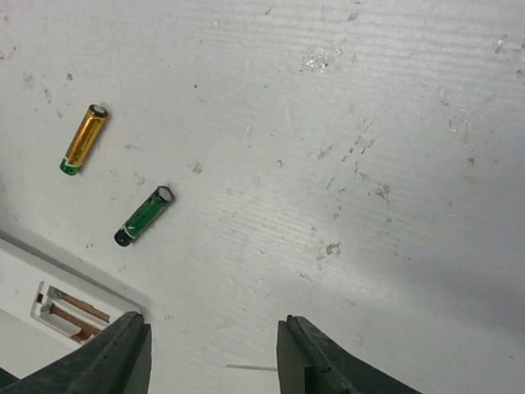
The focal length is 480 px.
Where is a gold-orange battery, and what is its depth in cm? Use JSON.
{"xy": [94, 120], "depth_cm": 25.3}
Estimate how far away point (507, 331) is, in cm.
19.0
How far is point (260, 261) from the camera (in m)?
0.236
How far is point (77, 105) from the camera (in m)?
0.266
